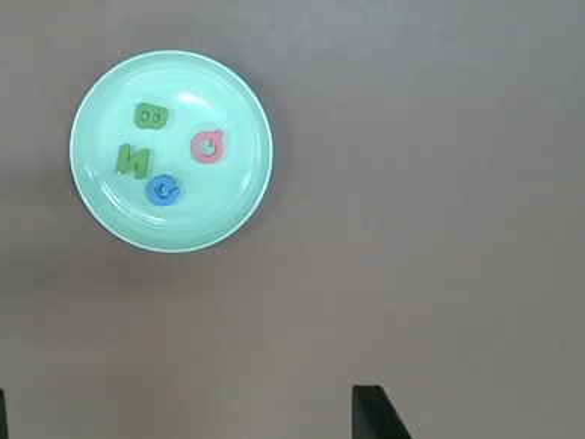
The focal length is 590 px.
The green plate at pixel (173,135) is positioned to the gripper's left.
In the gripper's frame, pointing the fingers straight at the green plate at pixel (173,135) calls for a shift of 1.2 in to the left and 2.3 in up.
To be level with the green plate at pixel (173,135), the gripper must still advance 17.1 in.
